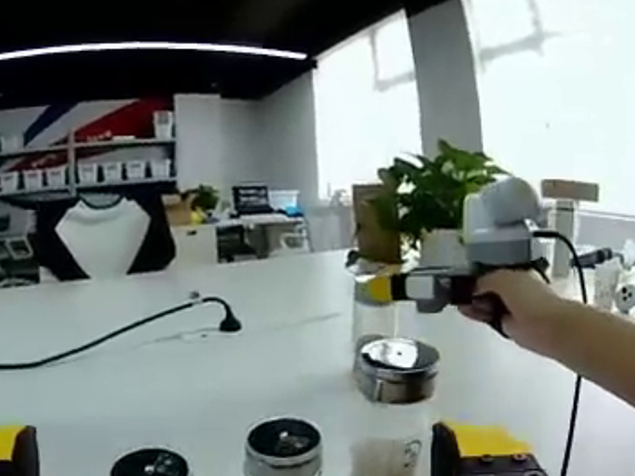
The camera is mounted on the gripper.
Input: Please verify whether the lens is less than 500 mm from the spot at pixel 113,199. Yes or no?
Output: no
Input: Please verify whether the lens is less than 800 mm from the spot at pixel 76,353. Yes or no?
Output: yes
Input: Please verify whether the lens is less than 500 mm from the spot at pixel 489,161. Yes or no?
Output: no
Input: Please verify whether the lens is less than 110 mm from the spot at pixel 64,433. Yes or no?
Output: no
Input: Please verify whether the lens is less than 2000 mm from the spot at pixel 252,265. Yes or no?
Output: yes
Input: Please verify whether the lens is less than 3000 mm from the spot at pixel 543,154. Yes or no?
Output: yes
